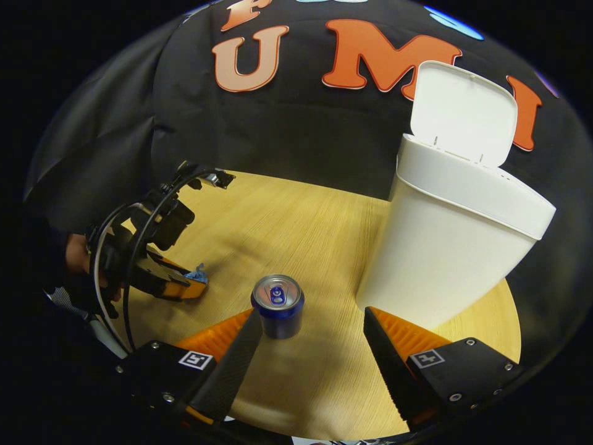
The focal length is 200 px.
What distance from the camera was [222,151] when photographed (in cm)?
70.6

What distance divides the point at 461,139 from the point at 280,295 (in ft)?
1.253

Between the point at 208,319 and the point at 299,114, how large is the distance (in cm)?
59.9

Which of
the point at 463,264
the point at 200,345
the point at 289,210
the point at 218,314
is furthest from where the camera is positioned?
the point at 289,210

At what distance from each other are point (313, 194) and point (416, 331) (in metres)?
0.549

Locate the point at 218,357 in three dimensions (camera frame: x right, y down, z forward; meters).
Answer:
(-0.043, 0.080, 0.075)

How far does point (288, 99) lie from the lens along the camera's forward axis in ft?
1.557

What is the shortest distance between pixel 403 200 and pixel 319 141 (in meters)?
0.465

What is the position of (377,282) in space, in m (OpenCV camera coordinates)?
(0.101, 0.086, 0.222)

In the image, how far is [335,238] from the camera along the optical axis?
1.426 ft

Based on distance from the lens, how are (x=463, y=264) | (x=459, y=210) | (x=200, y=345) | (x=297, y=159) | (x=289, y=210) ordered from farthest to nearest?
(x=297, y=159) > (x=289, y=210) > (x=463, y=264) > (x=459, y=210) > (x=200, y=345)

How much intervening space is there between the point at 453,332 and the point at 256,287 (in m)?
0.351

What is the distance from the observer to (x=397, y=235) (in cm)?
17.3

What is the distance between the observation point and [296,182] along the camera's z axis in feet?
2.232

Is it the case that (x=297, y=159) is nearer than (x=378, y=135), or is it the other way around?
(x=378, y=135)

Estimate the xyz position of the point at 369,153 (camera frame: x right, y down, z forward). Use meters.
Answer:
(0.204, -0.224, 0.504)

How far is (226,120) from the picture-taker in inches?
23.93

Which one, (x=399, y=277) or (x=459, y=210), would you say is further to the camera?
(x=399, y=277)

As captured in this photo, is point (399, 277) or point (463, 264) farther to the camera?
point (399, 277)

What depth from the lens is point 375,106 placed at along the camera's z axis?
396 millimetres

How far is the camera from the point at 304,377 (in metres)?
0.186

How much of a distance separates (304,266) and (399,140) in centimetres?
43.8

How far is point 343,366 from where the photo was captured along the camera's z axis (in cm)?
19.9
